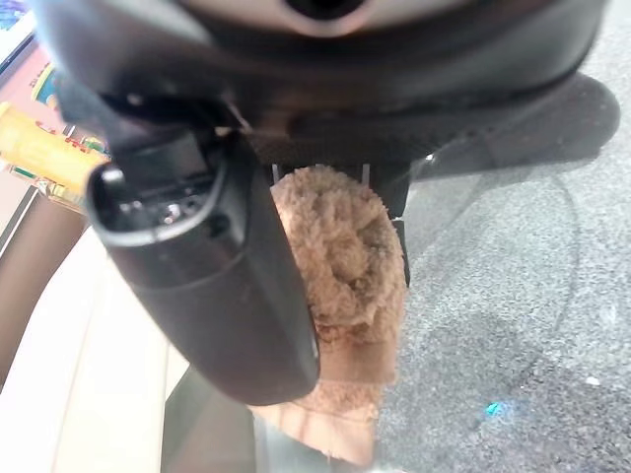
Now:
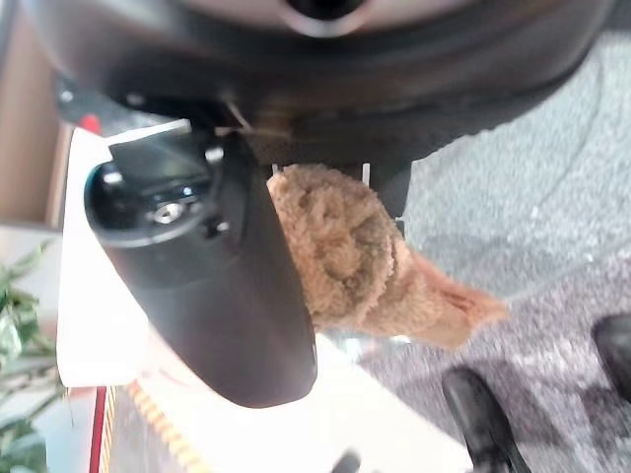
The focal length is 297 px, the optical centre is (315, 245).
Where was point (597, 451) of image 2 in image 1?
out of view
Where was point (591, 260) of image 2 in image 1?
out of view
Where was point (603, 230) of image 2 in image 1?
out of view
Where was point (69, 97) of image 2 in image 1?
on the gripper
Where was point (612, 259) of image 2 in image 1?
out of view
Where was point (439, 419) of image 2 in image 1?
out of view
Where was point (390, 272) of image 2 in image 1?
moved
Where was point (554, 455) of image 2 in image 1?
out of view
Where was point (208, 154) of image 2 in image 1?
moved
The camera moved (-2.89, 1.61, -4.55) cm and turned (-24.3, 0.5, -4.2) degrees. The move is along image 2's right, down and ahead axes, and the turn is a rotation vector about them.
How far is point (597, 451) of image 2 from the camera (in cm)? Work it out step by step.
Same point in image 1: out of view, so can't triangulate
Estimated depth: about 41.7 cm
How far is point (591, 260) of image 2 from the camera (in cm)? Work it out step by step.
Same point in image 1: out of view, so can't triangulate
Estimated depth: about 45.1 cm
